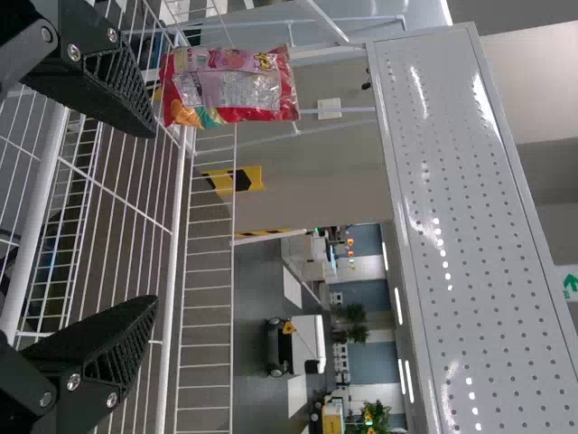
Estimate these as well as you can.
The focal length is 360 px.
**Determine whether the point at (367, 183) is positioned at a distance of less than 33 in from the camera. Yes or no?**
No

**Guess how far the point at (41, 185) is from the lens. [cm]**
About 32.1 cm

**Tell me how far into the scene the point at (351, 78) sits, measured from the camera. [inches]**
About 73.8 in

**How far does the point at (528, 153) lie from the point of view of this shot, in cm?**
About 163.2 cm

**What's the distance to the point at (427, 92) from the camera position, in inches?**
About 23.1 in

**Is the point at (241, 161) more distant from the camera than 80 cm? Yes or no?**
Yes

